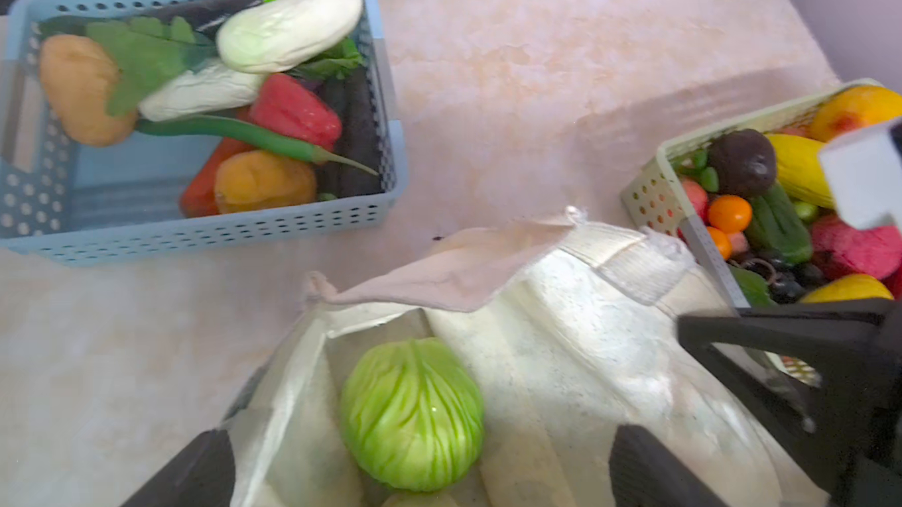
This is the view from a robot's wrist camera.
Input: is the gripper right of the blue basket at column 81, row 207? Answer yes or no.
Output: yes
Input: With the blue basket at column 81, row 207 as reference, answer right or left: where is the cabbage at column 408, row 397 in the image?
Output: right
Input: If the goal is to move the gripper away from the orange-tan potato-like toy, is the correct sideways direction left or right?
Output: right
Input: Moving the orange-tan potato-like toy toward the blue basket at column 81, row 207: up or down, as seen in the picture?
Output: down
